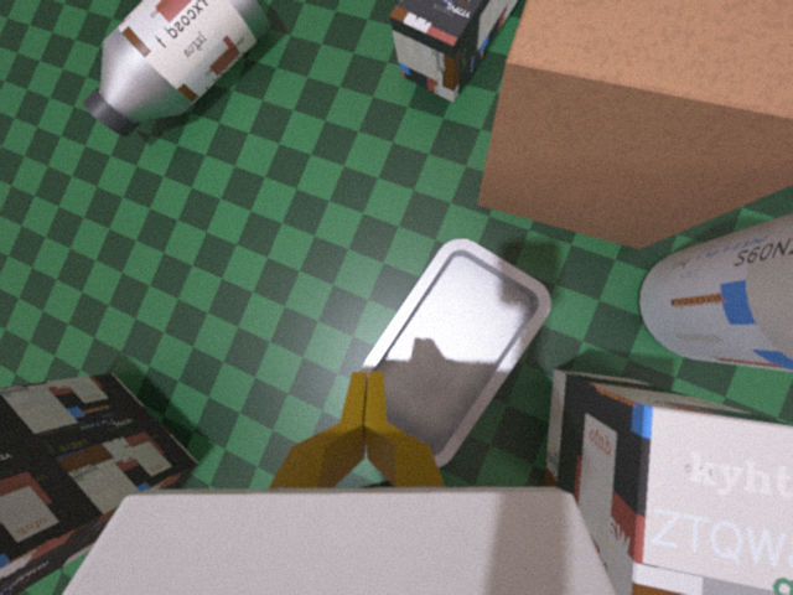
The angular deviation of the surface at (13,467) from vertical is 0 degrees.
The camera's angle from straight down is 10 degrees.
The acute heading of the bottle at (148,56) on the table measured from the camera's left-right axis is 41 degrees.
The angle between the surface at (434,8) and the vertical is 90 degrees.
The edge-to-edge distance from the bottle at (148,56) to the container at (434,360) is 0.209 meters.
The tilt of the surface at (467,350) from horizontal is 0 degrees.
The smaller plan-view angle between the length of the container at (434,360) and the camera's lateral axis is 56 degrees.
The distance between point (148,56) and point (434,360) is 0.272 meters.
